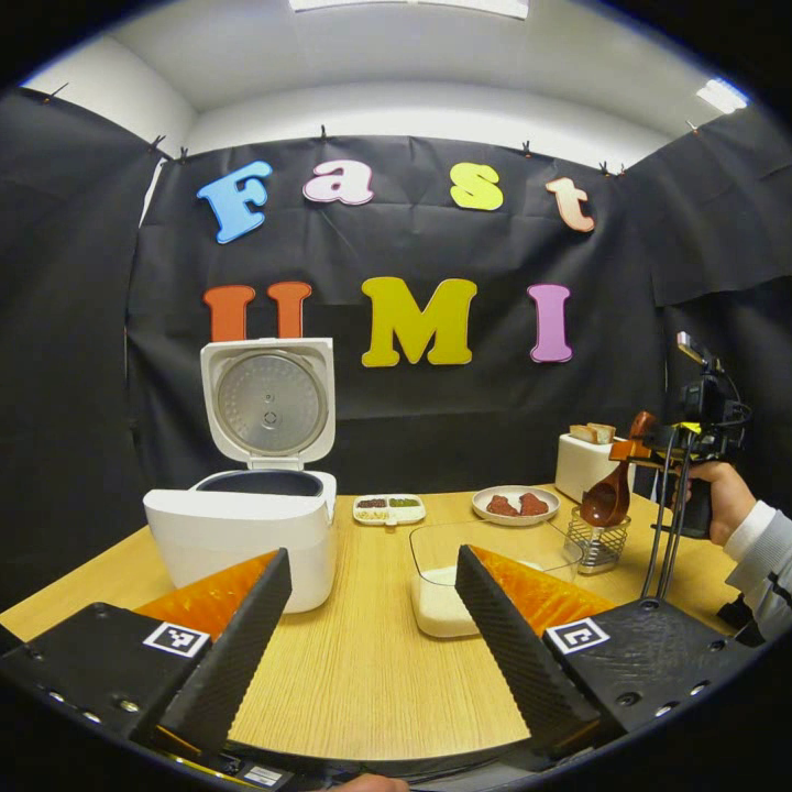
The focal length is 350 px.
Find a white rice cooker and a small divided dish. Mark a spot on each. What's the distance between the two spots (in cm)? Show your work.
White rice cooker: pixel (242, 529), depth ≈ 29.8 cm
Small divided dish: pixel (388, 508), depth ≈ 70.5 cm
Gap across the image ≈ 18.4 cm
Depth gap = 70.5 − 29.8 = 40.7 cm
Straight-line distance = √(gap across the image² + depth gap²) = √(18.4² + 40.7²) = 44.7 cm
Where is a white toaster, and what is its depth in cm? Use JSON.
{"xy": [585, 461], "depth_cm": 63.6}
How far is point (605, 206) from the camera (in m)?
0.832
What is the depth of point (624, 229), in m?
0.834
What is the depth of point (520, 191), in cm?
89.3
